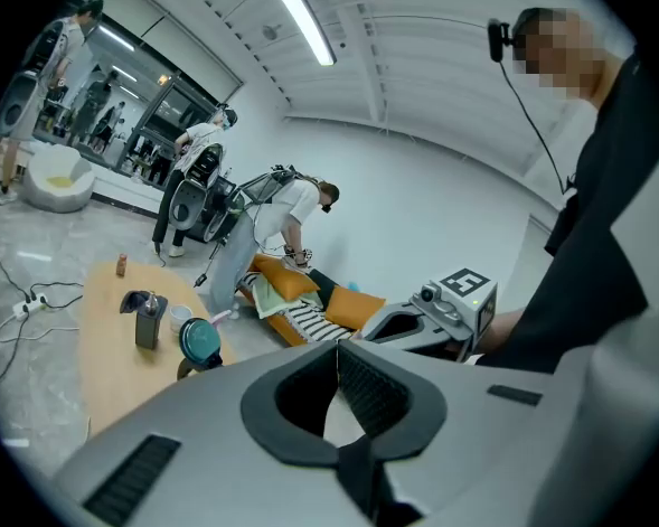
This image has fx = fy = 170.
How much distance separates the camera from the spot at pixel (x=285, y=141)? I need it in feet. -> 7.8
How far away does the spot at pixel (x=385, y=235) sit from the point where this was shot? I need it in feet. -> 5.5
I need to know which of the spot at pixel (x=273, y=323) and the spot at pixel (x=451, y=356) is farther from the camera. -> spot at pixel (x=273, y=323)
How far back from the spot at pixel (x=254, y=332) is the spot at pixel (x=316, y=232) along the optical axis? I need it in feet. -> 2.2
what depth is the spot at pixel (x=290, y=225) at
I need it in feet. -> 3.8
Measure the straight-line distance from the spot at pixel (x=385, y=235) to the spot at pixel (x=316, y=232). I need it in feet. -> 2.6
